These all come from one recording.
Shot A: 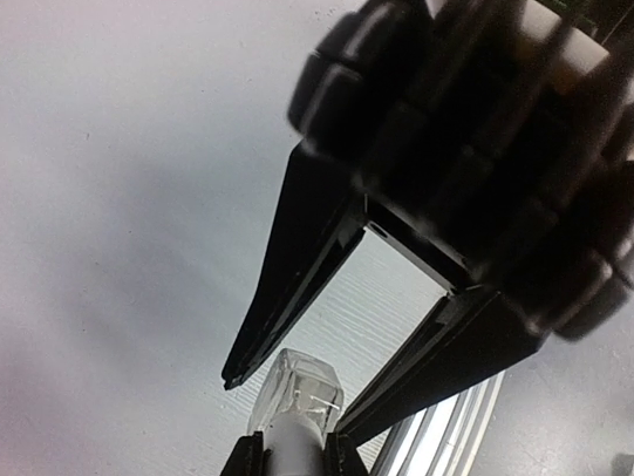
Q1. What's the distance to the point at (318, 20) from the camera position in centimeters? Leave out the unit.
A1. 47.1

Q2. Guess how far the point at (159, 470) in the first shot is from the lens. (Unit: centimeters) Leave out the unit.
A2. 24.7

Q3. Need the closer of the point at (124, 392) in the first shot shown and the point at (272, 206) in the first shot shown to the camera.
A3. point at (124, 392) in the first shot shown

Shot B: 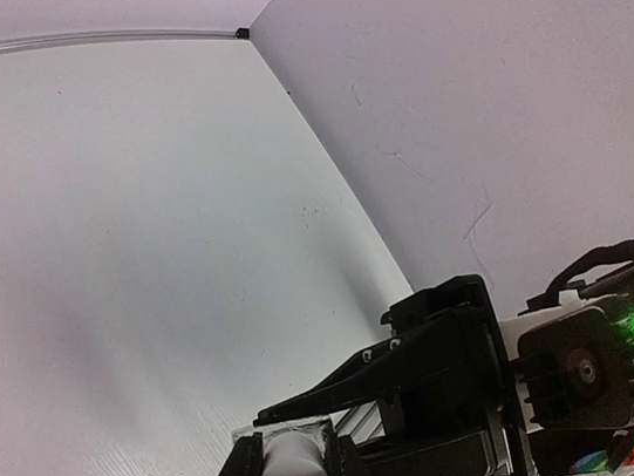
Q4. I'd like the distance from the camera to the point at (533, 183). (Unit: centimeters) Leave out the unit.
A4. 62.0

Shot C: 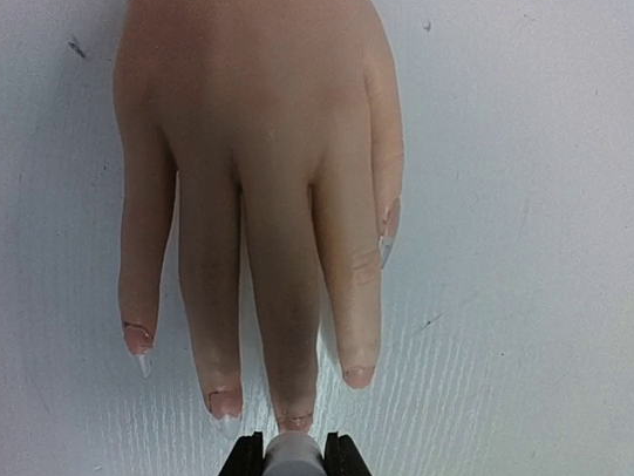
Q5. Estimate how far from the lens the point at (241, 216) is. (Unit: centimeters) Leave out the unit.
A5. 9.7

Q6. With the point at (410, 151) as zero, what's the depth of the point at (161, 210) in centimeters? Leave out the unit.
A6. -4.7

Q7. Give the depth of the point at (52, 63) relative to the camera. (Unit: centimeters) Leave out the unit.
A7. 10.8

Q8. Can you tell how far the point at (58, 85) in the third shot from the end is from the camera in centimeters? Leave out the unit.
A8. 31.6

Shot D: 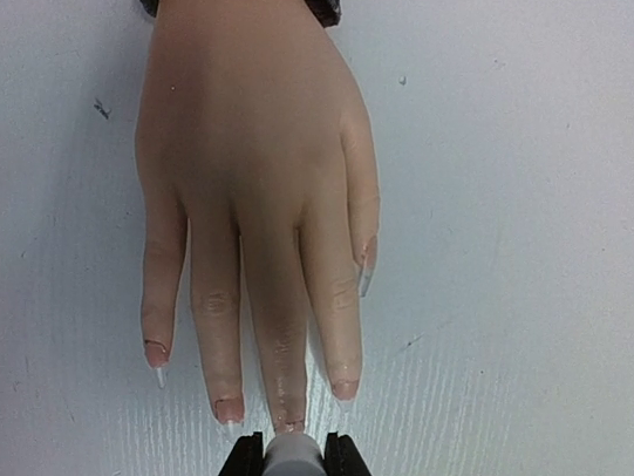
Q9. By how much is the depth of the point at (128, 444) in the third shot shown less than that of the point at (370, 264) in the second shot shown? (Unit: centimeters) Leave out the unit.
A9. 61.0

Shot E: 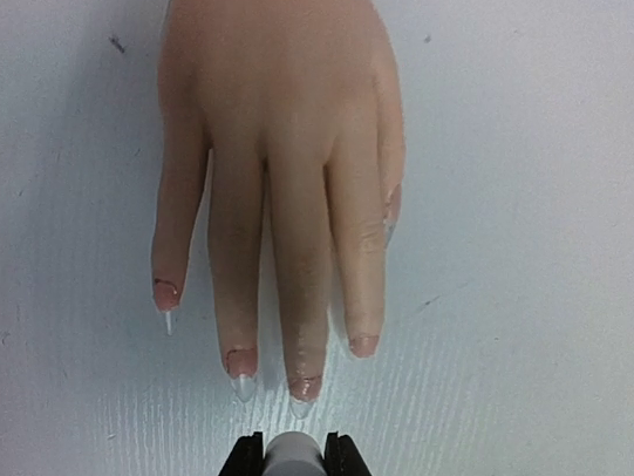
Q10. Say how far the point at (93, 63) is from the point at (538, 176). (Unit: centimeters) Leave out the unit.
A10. 20.6

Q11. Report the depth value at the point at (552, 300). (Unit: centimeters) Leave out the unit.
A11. 18.0

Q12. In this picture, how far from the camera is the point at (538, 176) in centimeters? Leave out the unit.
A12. 17.7

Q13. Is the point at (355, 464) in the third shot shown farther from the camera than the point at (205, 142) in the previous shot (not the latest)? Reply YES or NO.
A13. NO

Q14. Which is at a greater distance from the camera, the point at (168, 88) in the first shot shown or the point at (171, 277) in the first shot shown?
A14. point at (168, 88) in the first shot shown

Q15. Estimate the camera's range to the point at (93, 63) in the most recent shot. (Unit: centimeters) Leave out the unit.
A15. 12.7

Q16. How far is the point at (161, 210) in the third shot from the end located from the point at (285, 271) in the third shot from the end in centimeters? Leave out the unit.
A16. 3.5

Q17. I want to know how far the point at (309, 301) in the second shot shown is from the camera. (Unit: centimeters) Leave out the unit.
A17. 59.3

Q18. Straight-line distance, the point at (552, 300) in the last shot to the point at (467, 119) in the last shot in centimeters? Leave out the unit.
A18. 10.2

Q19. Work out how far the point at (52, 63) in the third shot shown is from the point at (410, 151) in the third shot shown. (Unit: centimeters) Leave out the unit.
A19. 13.4

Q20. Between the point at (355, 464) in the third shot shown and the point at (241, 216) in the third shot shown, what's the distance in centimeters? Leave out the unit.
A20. 6.3

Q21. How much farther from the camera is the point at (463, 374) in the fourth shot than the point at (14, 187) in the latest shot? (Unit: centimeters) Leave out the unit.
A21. 5.3

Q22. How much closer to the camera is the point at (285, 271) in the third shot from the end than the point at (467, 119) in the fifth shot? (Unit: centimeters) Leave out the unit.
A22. 6.7

